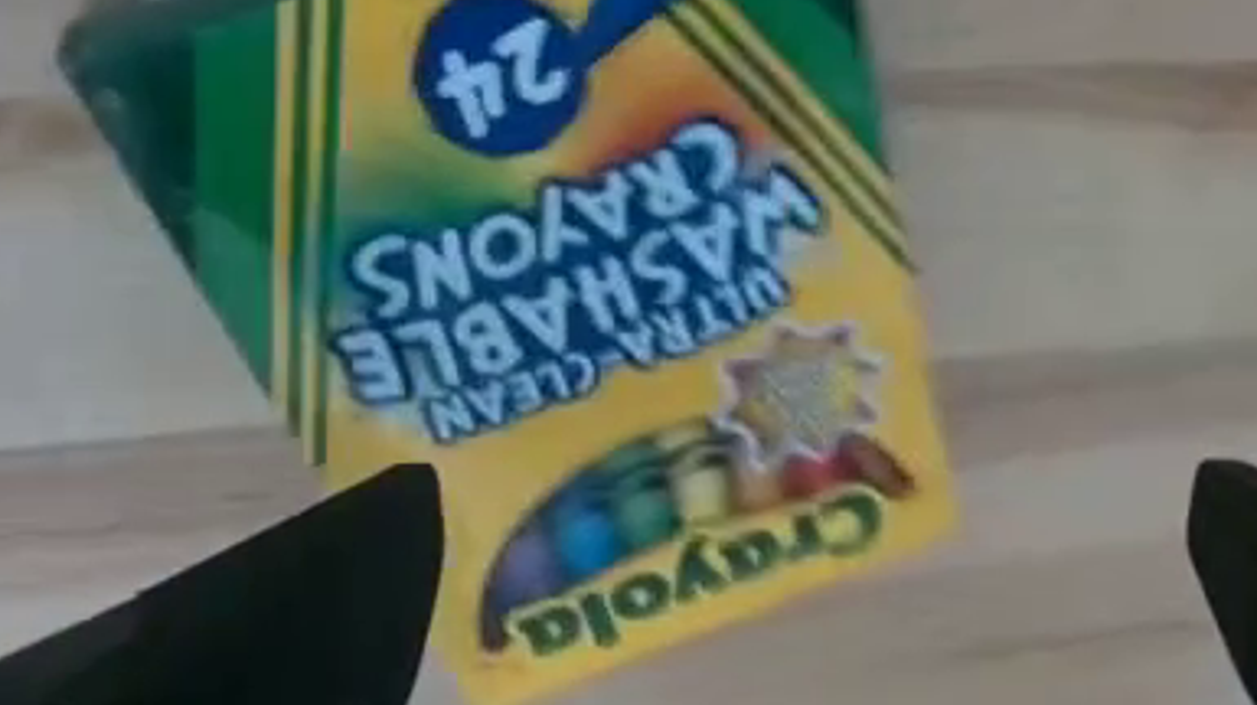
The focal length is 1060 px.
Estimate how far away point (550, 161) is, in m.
0.102
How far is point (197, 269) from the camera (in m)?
0.100
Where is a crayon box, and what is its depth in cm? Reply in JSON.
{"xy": [481, 96], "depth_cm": 9.7}
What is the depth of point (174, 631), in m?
0.070
